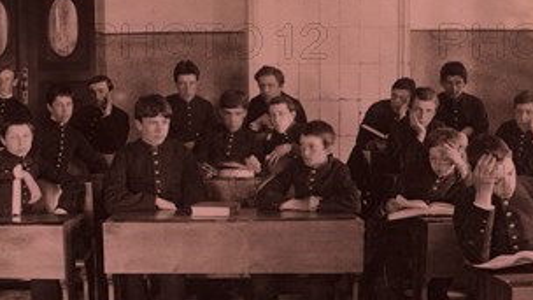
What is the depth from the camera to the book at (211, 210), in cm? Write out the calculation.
Opposite edges: (189, 211), (239, 209)
Actual size across the view ~ 20.7 cm
Size in pixels = sqrt((239 - 189)**2 + (211 - 209)**2) = 50 px
Focal length ~ 910 px
Distance = focal length * actual size / size in pixels = 910 * 20.7 / 50 = 376.7 cm
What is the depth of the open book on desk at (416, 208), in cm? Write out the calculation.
Opposite edges: (387, 211), (454, 207)
Actual size across the view ~ 28.7 cm
Size in pixels = sqrt((454 - 387)**2 + (211 - 207)**2) = 67 px
Distance = focal length * actual size / size in pixels = 910 * 28.7 / 67 = 389.8 cm
